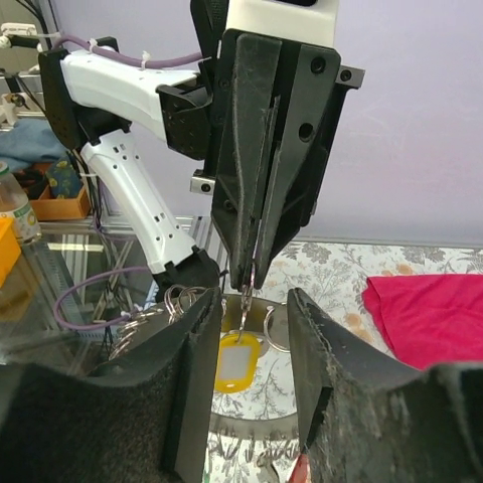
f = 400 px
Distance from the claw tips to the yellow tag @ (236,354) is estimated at 2.0in.
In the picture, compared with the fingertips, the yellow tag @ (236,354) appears lower.
